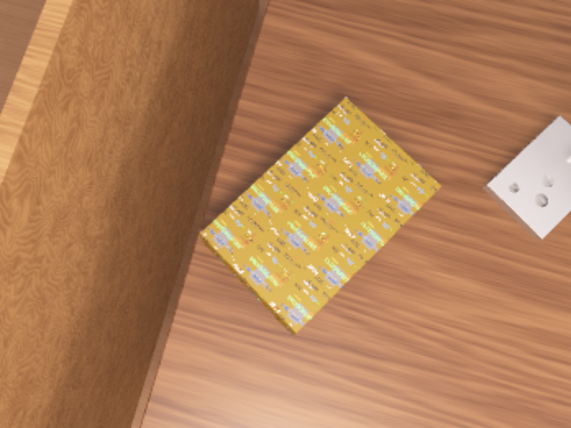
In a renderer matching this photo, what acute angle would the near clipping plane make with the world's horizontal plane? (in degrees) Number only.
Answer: 13
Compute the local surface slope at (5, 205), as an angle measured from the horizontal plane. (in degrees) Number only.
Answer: 90
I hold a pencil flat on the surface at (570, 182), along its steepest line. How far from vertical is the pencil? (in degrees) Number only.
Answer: 90
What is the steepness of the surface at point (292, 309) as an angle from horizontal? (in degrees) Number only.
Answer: 0
